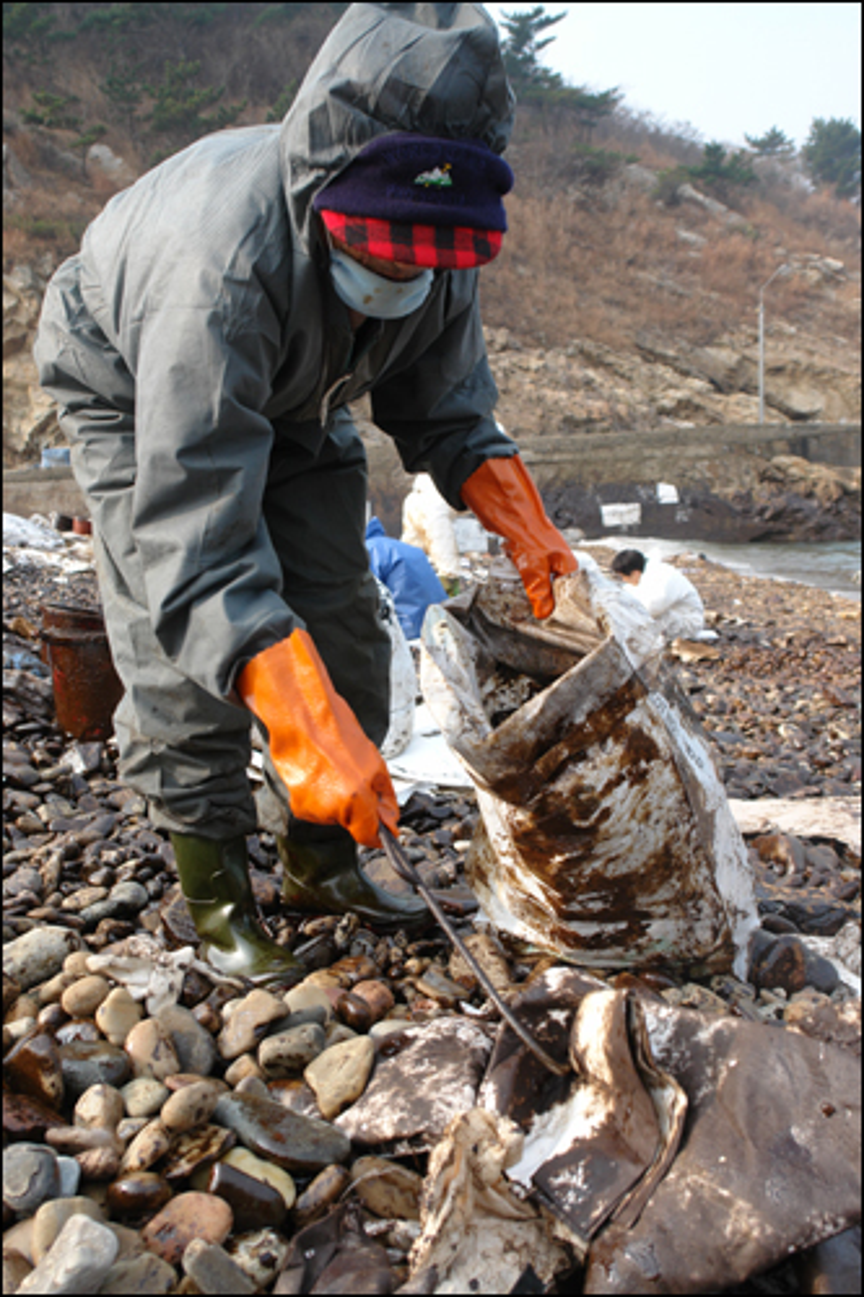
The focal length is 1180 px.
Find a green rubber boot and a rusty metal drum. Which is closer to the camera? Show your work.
Green rubber boot: at (229, 911), depth ≈ 172.7 cm
Rusty metal drum: at (81, 670), depth ≈ 264.9 cm
Compare the depths: 172.7 < 264.9
Closer to the camera: green rubber boot
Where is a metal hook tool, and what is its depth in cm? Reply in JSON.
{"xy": [465, 953], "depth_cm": 135.4}
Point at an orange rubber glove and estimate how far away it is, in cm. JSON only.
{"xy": [317, 740], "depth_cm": 132.0}
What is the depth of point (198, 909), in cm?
174.6
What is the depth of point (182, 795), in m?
1.68
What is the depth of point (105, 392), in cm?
161.4
